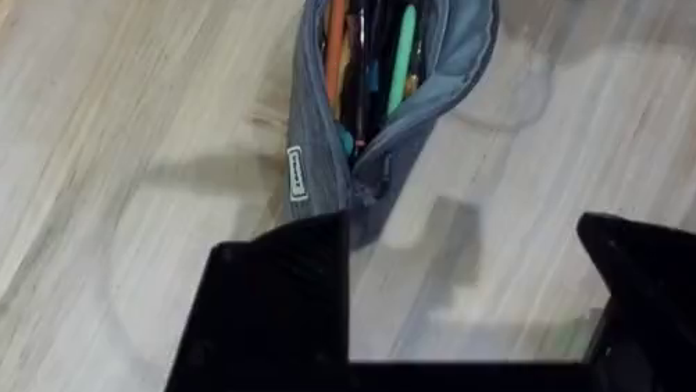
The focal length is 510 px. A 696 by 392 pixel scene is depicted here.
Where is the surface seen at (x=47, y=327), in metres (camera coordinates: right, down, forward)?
(-0.216, 0.094, 0.369)

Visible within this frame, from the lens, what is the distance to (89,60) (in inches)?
14.68

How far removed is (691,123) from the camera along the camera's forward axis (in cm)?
43.3

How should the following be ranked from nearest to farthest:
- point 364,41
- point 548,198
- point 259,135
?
point 364,41 < point 259,135 < point 548,198

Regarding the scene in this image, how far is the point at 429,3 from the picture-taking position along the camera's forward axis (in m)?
0.38

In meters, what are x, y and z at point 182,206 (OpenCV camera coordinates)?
(-0.124, 0.008, 0.381)

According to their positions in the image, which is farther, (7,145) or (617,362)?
(617,362)

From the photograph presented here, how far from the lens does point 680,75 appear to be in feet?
1.42

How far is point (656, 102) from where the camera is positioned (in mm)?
429

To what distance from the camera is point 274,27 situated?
1.278 feet

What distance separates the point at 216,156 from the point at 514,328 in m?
0.27

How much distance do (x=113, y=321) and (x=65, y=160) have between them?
0.12 metres

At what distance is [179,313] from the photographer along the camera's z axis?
380mm

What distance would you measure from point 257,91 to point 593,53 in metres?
0.28

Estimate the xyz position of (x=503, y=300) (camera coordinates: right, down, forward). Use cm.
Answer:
(12.6, 8.5, 41.1)

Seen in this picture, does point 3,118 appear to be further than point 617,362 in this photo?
No

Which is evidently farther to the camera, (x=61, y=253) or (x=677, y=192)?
(x=677, y=192)

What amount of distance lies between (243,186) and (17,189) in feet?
0.53

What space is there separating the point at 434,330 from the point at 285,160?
0.18 metres

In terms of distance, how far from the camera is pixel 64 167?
37.0 centimetres

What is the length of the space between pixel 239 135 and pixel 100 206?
11.3cm

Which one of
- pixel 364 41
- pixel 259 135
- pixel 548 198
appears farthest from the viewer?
pixel 548 198

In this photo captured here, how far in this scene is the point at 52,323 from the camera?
1.210 ft
